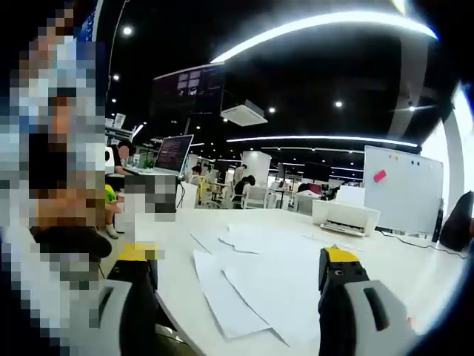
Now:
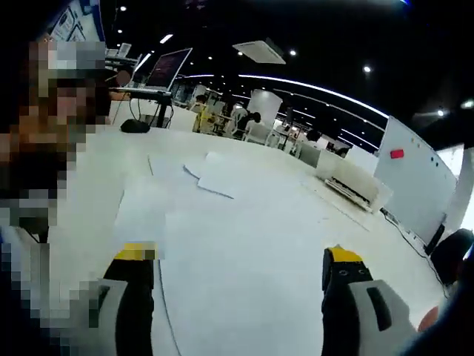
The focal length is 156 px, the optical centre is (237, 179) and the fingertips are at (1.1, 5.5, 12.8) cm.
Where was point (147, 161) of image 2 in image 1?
[193, 238]
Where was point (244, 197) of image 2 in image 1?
[267, 252]
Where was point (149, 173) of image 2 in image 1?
[201, 247]
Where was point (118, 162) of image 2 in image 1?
[174, 241]
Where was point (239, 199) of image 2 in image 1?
[264, 253]
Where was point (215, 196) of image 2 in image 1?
[249, 255]
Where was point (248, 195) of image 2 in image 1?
[267, 249]
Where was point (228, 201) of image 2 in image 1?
[258, 257]
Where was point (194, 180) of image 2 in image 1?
[230, 247]
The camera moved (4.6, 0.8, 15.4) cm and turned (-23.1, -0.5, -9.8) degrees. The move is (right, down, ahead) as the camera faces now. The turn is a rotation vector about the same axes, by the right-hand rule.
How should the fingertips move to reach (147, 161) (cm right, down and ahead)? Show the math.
Match in image 1: (193, 238)
Lens distortion: too large to triangulate
Estimated depth ≈ 26.0 cm
Right of the camera ≈ -17.3 cm
Down from the camera ≈ -3.5 cm
Offset = (right, down, depth) - fingertips = (-17.3, -3.5, 26.0) - (1.1, 5.5, 12.8) = (-18.4, -9.0, 13.2) cm
Between the fingers? no
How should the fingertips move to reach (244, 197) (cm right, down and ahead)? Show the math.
Match in image 1: (267, 252)
Lens distortion: too large to triangulate
Estimated depth ≈ 26.9 cm
Right of the camera = (x - centre x) * depth / focal length = (244 - 237) * 26.9 / 156 = 1.2 cm
Down from the camera = (y - centre y) * depth / focal length = (197 - 179) * 26.9 / 156 = 3.1 cm
Offset = (right, down, depth) - fingertips = (1.2, 3.1, 26.9) - (1.1, 5.5, 12.8) = (0.1, -2.4, 14.1) cm
Between the fingers? no
